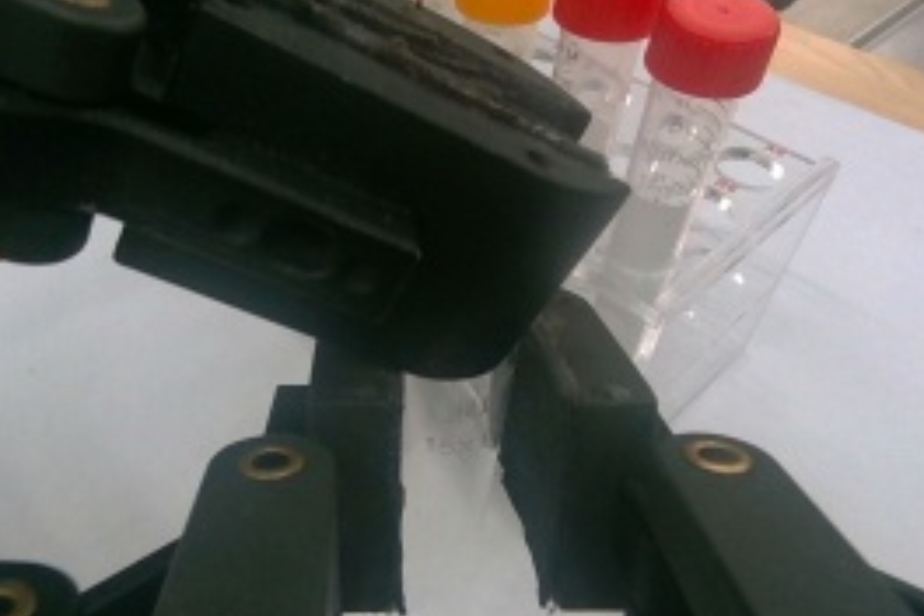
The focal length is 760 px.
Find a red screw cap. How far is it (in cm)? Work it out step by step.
Location: (719, 29)
Edges: (659, 24), (768, 60)
Apparent span = √((768 − 659)² + (60 − 24)²) = 115 px
Actual span ≈ 1.9 cm
Distance from the camera = focal length × actual span ÷ apparent span = 760 × 1.9 ÷ 115 = 12.6 cm
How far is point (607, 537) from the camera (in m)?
0.08
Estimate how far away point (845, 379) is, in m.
0.24
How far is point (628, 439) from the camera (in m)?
0.08
